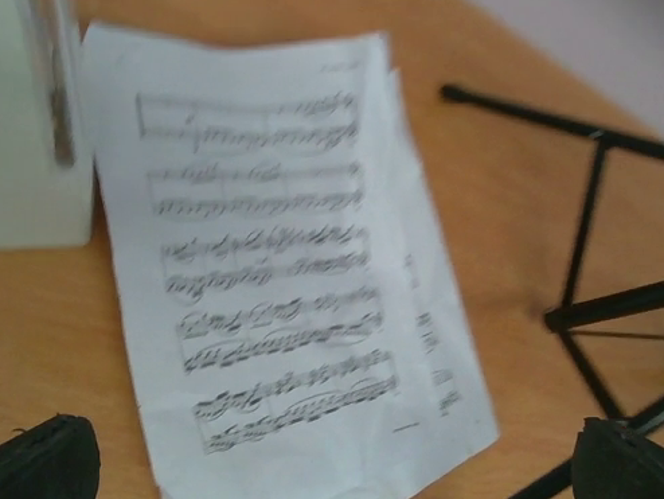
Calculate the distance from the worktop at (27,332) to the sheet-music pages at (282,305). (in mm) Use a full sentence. distance from the worktop at (27,332) to the sheet-music pages at (282,305) is roughly 147 mm
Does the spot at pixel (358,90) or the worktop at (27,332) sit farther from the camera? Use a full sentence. Measured from the camera, the farther of the spot at pixel (358,90) and the worktop at (27,332) is the spot at pixel (358,90).
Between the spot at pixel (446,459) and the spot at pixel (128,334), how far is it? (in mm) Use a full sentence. The distance from the spot at pixel (128,334) to the spot at pixel (446,459) is 237 mm.
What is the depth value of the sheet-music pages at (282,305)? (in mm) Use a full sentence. The sheet-music pages at (282,305) sit 346 mm from the camera.
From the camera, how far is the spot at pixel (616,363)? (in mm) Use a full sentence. The camera's distance to the spot at pixel (616,363) comes out to 513 mm.
